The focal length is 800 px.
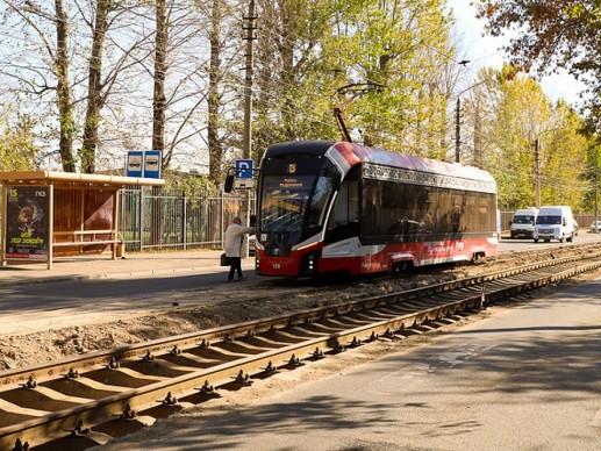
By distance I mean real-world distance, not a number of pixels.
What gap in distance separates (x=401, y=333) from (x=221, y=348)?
10.6ft

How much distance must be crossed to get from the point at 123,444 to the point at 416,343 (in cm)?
606

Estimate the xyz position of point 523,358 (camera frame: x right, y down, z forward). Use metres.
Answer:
(2.71, 1.61, 9.74)

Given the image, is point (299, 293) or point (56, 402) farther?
point (299, 293)

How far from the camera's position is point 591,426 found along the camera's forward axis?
662 cm

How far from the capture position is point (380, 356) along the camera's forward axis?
10.1 metres

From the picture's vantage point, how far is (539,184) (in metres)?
69.4

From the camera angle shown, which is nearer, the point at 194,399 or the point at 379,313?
the point at 194,399

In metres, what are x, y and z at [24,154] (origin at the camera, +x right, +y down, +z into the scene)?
(-9.27, -2.41, 26.81)

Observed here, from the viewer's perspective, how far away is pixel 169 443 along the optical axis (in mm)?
5890

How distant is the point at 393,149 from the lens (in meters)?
41.9

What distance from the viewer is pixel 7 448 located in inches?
217

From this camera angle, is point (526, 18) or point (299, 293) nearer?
point (299, 293)

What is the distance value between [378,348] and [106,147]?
21.3 meters

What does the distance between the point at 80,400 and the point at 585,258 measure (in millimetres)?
28172

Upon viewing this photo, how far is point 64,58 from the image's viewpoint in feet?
87.5

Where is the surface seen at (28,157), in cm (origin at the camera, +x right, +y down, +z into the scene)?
(-947, -237, 2772)

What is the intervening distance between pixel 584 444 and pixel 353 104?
3399cm

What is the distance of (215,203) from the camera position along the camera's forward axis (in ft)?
111

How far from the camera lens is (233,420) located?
6626 millimetres

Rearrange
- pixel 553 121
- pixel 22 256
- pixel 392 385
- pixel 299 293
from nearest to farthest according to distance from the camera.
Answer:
pixel 392 385 → pixel 299 293 → pixel 22 256 → pixel 553 121

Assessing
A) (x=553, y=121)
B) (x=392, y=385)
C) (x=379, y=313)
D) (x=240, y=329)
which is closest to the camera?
(x=392, y=385)

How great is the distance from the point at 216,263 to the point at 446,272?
732 centimetres
